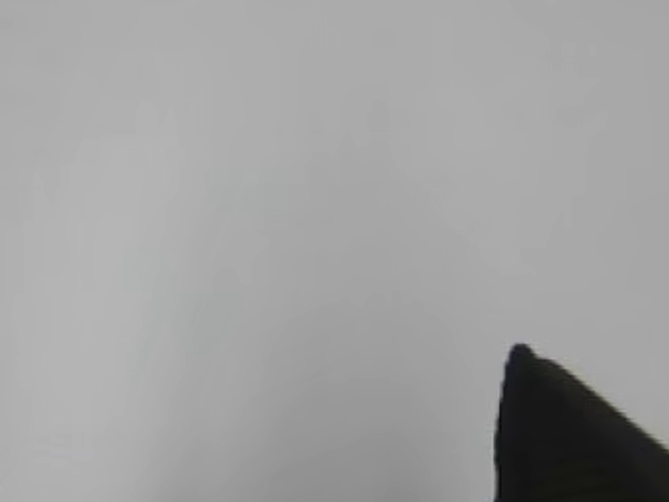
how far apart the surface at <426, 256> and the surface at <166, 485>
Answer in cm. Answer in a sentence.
They're about 13.9 cm apart.
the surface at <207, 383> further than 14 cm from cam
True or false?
True
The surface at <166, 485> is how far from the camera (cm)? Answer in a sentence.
The surface at <166, 485> sits about 32.7 cm away.
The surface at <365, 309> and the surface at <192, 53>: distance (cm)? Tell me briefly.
Roughly 14.6 cm.
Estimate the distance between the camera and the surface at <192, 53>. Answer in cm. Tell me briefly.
43.0 cm, roughly.
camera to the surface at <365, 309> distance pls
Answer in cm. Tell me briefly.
37.6 cm or so.
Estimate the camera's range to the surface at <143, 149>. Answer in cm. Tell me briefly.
39.9 cm from the camera.
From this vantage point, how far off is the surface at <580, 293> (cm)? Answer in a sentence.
The camera is 39.5 cm from the surface at <580, 293>.
